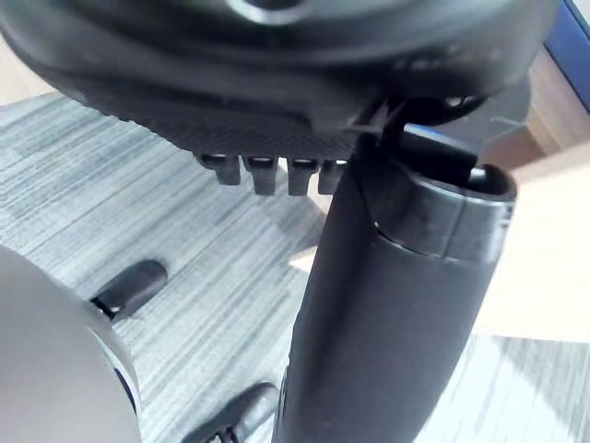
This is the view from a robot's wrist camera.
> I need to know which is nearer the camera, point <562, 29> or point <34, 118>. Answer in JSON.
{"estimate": "point <562, 29>"}
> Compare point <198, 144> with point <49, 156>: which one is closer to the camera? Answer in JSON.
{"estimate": "point <198, 144>"}
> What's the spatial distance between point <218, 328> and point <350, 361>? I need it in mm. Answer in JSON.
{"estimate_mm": 552}
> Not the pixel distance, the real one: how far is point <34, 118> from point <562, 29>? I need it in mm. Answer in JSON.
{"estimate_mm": 829}
